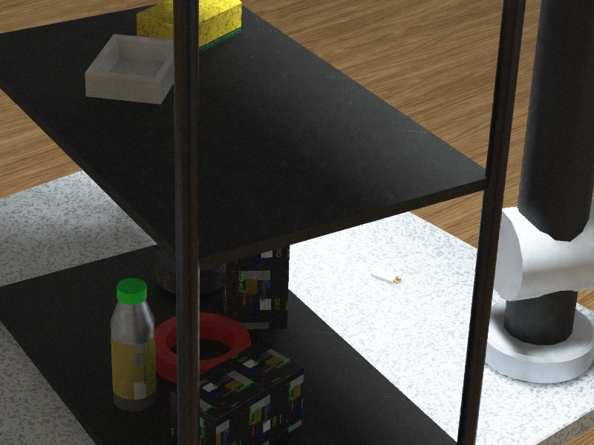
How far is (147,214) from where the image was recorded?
128.6 cm

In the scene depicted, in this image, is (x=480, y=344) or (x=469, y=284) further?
(x=469, y=284)

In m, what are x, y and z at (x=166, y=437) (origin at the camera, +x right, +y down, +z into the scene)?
(-0.133, 0.219, 1.528)

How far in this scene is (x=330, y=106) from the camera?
4.869ft

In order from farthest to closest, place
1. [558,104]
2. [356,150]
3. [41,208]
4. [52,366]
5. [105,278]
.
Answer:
[41,208], [105,278], [52,366], [558,104], [356,150]

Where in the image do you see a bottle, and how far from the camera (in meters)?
[133, 348], 1.524 meters

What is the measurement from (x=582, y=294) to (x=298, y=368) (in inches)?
65.19

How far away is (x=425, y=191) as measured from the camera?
1.337m

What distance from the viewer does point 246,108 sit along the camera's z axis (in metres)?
1.474

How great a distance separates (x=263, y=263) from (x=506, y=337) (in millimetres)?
282

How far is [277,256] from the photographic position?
1656 millimetres

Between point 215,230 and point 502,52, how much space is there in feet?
0.959

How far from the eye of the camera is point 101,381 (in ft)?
5.273

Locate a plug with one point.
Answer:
(384, 276)

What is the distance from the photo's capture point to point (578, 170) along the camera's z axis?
1.546 metres

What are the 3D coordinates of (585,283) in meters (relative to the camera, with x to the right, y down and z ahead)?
(0.310, 0.066, 1.615)

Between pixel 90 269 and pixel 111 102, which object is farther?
pixel 90 269

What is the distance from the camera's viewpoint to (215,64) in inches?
61.53

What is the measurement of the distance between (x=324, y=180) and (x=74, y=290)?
51.5 centimetres
